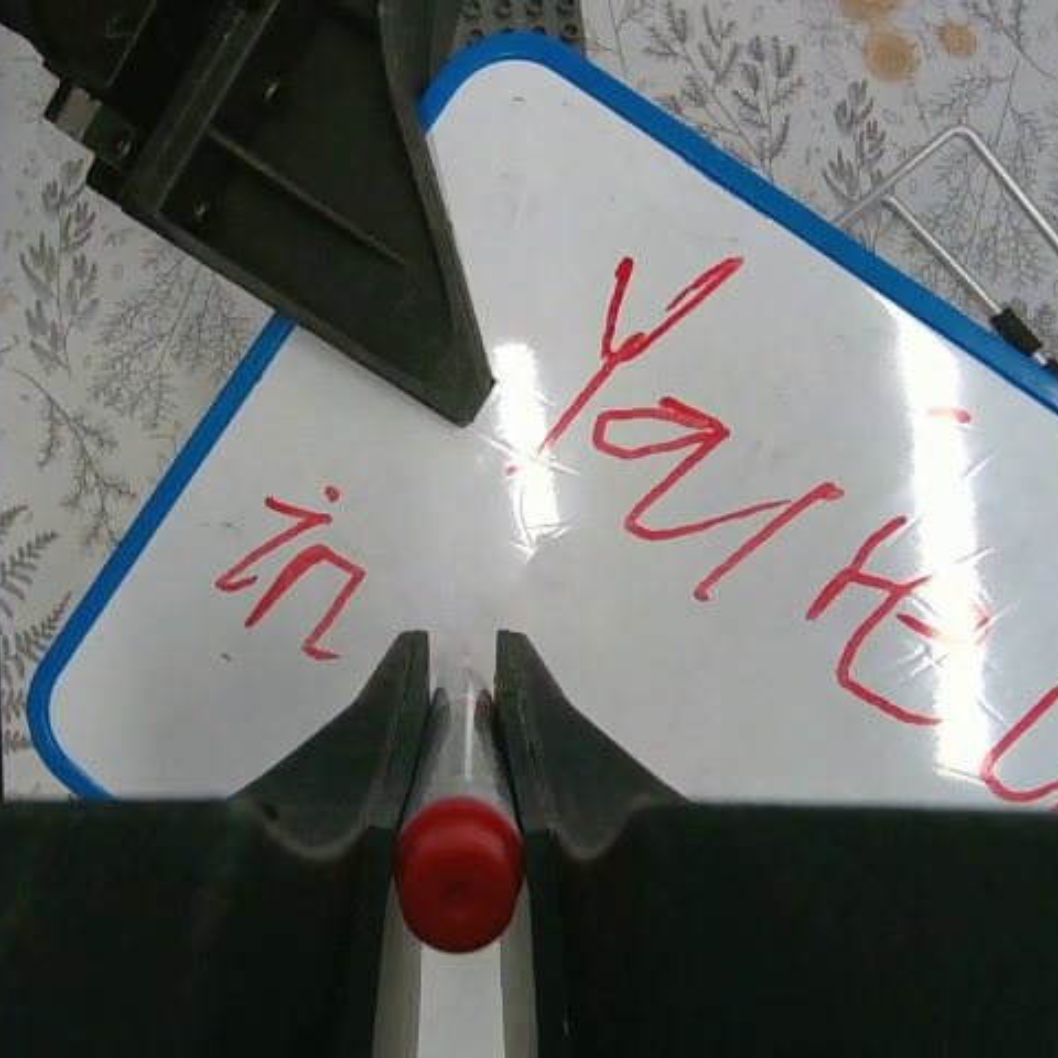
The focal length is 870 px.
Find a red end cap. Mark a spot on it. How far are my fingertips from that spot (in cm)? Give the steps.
Where the fingertips would meet: pixel (466, 650), depth ≈ 14.9 cm
Red end cap: pixel (461, 849), depth ≈ 6.8 cm
Ahead = object depth - fingertip depth = 6.8 - 14.9 = -8.1 cm
Right of the fingertips ≈ 0.0 cm
Down from the fingertips ≈ 0.5 cm
Distance = √(ahead² + right² + down²) = √((-8.1)² + 0.0² + 0.5²) = 8.1 cm
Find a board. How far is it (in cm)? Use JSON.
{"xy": [799, 527], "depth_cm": 18.3}
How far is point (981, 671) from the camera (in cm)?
17.9
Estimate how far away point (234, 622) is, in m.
0.205
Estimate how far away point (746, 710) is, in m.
0.187
